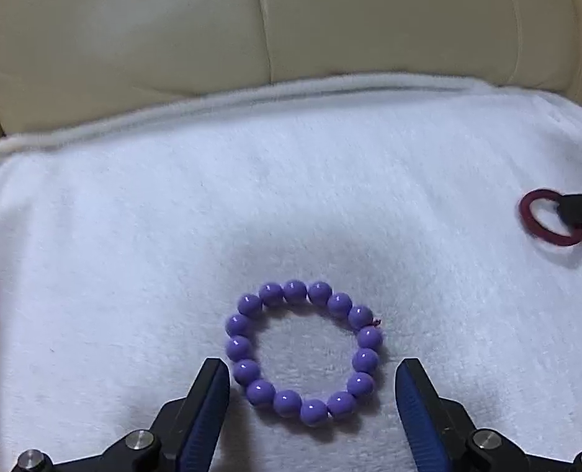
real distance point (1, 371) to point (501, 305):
9 inches
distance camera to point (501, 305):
6 inches
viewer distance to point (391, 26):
11 inches
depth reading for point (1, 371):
5 inches
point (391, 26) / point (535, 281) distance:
9 inches
